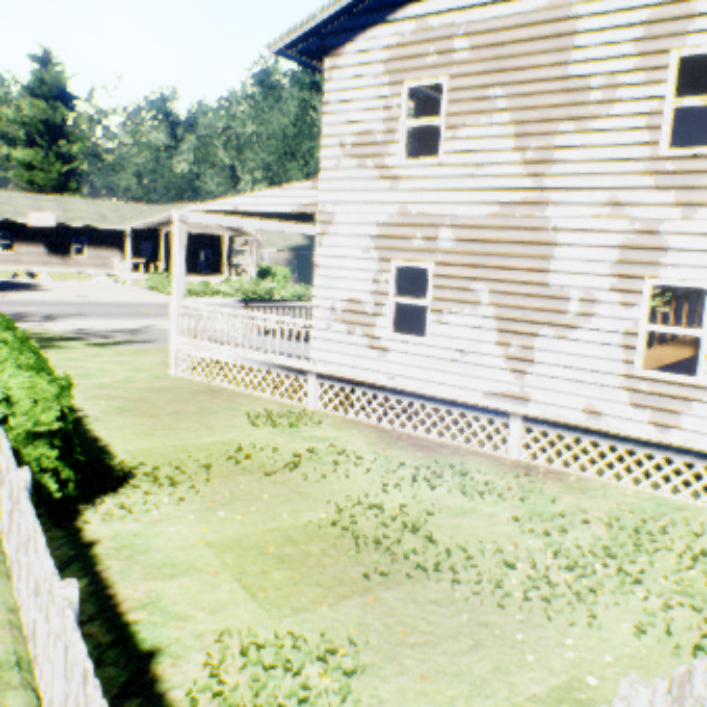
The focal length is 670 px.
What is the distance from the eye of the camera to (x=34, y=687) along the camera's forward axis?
210 inches

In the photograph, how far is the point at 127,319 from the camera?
30.4 metres

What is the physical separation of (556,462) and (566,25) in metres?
7.52

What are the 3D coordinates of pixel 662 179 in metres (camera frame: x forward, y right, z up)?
(10.26, 4.88, 2.74)

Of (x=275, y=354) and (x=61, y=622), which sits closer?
(x=61, y=622)

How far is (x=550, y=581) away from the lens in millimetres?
7527

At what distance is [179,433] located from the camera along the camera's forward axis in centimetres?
1272

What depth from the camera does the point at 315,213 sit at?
15003 millimetres

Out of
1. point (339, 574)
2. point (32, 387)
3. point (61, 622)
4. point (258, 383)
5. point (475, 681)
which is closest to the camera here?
point (61, 622)

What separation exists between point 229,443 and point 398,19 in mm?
8871

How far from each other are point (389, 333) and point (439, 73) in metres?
5.16

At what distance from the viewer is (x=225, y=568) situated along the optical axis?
7.51m

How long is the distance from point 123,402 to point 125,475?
5.02 metres

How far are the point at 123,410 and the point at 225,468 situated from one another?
14.4 ft

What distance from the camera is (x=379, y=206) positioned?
44.8ft

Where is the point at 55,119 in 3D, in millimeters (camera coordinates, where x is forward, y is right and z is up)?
(60757, -26861, 21220)

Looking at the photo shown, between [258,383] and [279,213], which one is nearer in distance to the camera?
[279,213]

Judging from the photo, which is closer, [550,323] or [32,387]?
[32,387]

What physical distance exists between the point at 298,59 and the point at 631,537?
39.8 feet

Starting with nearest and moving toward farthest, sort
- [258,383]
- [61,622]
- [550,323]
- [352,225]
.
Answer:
[61,622] → [550,323] → [352,225] → [258,383]

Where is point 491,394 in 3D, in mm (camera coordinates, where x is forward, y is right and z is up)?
(12408, 2613, -747)

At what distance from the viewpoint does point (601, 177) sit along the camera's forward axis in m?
10.8

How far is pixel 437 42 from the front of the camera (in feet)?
41.1
